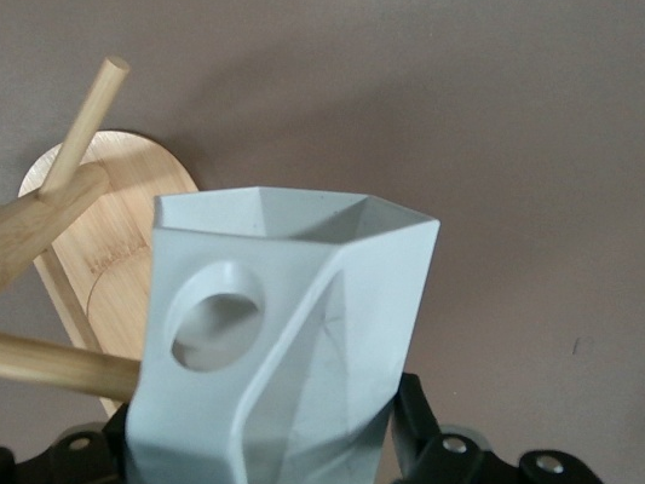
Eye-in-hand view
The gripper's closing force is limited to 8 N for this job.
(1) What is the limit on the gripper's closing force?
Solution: It is 8 N.
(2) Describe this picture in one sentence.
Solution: A black gripper is around a pale blue, angular cup-like container with a round hole in its side, next to a wooden rack with pegs and a round base on a plain brownish-grey surface.
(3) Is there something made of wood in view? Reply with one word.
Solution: Yes
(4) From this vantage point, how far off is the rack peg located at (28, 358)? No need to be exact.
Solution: It's about 4 in away.
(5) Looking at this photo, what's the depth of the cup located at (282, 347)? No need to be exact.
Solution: It's roughly 5 in from the lens.
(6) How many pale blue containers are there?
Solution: There is one pale blue container.
